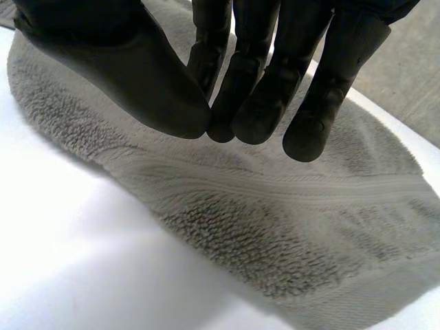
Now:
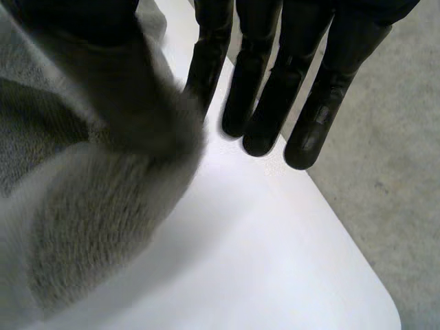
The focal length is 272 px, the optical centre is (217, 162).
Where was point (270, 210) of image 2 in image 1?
out of view
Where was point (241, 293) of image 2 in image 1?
out of view
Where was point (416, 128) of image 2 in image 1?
out of view
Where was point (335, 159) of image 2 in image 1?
out of view
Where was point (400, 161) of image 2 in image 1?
out of view
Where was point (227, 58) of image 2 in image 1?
[394, 117]
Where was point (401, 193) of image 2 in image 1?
out of view
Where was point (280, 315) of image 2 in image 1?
out of view
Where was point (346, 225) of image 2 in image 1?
out of view
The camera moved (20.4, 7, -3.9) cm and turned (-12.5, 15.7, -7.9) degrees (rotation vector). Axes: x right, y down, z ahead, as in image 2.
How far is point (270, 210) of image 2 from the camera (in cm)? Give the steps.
In image 1: out of view, so can't triangulate
Depth by eye ≈ 43.7 cm
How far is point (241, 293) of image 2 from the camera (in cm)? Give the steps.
In image 1: out of view, so can't triangulate
Depth by eye ≈ 31.8 cm
